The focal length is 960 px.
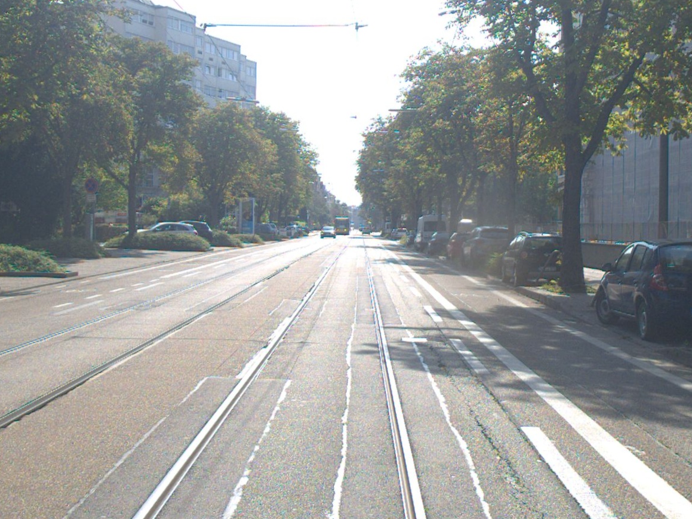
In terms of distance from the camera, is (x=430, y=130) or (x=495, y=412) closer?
(x=495, y=412)

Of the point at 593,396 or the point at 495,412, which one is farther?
the point at 593,396

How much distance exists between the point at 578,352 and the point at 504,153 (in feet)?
70.2

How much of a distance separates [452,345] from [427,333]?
1.70 metres

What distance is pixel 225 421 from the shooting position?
7.83 meters

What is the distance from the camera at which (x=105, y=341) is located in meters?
12.9

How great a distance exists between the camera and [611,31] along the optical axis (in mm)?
20780

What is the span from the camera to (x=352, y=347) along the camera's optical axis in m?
12.9

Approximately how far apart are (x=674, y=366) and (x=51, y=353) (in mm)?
7607

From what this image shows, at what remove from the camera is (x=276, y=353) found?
12.0 m

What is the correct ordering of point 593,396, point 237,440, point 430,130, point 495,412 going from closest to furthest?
point 237,440 → point 495,412 → point 593,396 → point 430,130

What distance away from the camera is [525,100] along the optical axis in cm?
2626

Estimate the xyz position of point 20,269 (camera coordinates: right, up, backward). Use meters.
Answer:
(-9.23, -0.25, -27.62)

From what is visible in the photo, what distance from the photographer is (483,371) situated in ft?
35.0

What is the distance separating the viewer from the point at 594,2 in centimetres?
2035

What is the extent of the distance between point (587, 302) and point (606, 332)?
4795 mm

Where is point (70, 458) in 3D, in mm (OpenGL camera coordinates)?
(-1792, -1234, -6378)

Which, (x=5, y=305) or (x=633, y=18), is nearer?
(x=5, y=305)

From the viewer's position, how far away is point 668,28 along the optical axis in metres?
22.9

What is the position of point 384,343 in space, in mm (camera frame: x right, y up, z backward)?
(535, -1125, -13564)

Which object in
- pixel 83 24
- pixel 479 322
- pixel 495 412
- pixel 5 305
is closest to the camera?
pixel 495 412

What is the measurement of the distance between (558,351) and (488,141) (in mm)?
23356

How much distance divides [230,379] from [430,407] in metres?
2.41
